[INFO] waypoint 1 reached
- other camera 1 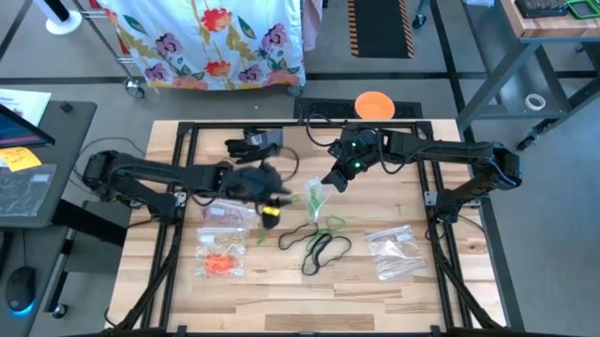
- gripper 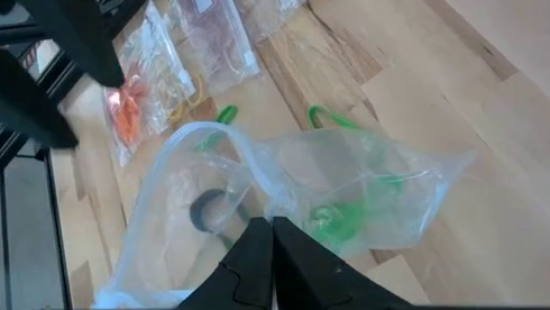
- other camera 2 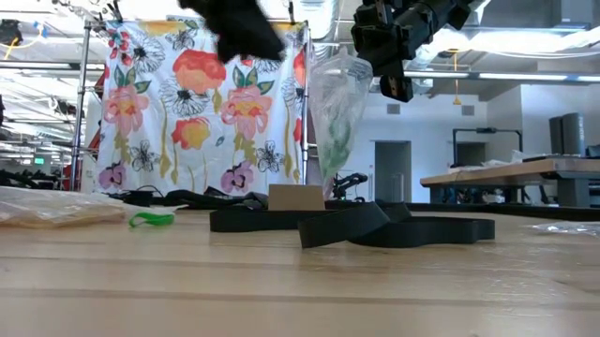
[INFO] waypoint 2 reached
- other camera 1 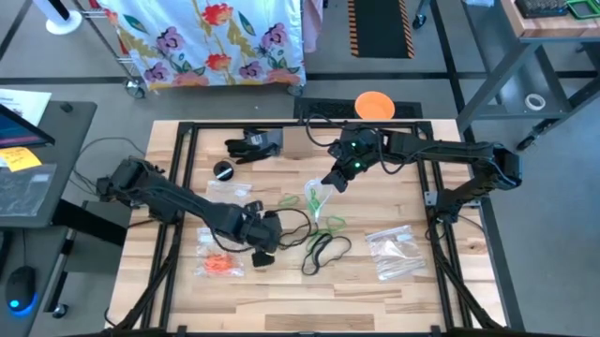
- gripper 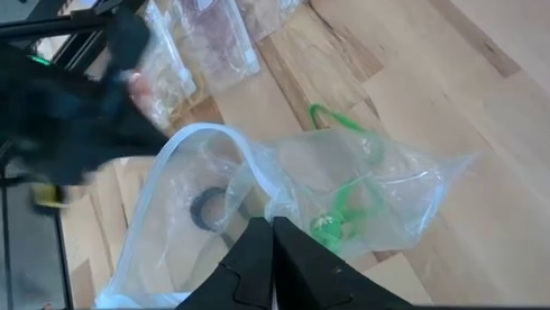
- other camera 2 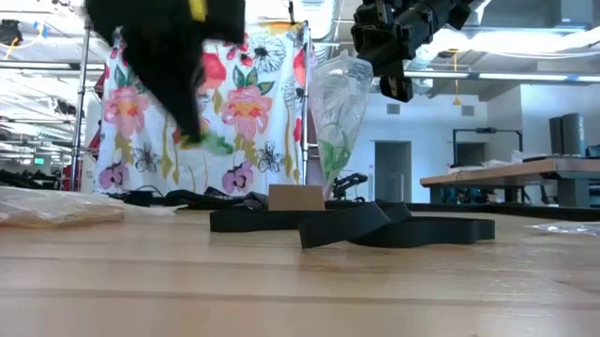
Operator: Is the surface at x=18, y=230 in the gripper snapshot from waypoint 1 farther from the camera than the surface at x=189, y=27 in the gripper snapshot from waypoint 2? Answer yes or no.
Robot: yes
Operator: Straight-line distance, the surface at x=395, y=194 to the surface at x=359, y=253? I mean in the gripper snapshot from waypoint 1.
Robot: approx. 5 cm
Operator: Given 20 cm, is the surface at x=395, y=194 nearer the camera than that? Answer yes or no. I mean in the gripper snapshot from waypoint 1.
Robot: no
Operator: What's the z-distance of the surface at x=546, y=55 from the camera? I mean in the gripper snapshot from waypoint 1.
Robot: approx. 26 cm
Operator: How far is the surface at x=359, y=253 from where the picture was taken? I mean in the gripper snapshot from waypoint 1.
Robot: approx. 29 cm
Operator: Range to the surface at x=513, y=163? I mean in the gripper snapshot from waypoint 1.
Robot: approx. 25 cm
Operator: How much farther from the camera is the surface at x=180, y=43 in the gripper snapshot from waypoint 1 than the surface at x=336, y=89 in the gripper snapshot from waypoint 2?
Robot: 11 cm
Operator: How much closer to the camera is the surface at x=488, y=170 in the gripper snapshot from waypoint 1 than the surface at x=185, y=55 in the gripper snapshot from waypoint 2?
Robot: 17 cm
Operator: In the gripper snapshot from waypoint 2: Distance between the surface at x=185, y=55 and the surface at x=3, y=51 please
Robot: approx. 22 cm
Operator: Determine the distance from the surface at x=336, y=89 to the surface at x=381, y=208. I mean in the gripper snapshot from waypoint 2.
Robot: approx. 11 cm
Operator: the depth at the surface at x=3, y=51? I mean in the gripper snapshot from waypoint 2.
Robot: approx. 23 cm
